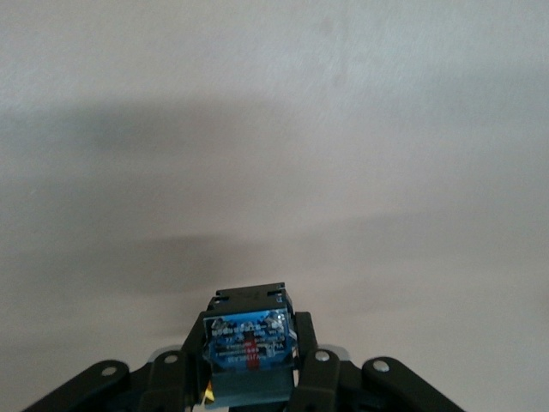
**Next: the point at (272,384) or the point at (326,190), which is closer to the camera?**
point at (272,384)

